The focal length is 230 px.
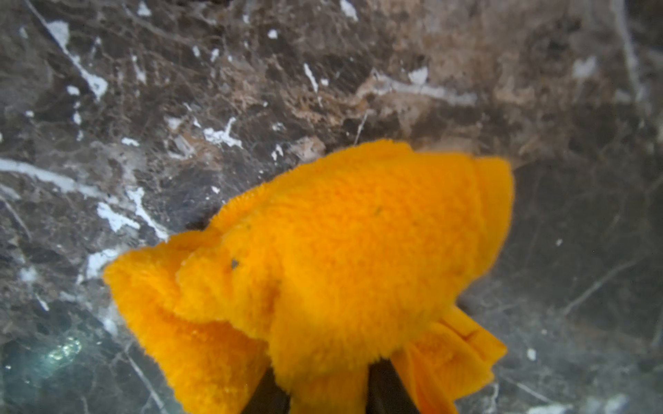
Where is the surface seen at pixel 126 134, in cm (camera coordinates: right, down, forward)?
(-8.7, -2.8, 9.9)

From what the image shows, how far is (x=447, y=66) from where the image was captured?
0.090 metres

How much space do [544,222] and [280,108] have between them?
0.386 ft

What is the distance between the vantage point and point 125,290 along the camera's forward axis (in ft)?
0.264

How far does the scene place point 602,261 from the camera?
0.322 ft

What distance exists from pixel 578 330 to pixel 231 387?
14.8 cm

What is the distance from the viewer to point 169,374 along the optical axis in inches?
3.37

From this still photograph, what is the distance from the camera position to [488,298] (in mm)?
103

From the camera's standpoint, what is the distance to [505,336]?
0.105m

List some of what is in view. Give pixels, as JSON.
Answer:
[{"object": "orange cloth", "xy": [341, 250]}]

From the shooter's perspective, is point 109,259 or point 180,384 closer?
point 180,384

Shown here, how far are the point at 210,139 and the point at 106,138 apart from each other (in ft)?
0.151

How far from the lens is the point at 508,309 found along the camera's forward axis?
0.338 feet

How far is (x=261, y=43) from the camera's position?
0.299 feet

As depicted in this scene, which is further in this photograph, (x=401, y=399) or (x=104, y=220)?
(x=104, y=220)

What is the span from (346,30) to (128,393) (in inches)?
7.45

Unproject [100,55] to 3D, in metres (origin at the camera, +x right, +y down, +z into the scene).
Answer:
(-0.094, -0.057, 0.094)

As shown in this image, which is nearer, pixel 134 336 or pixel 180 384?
pixel 180 384
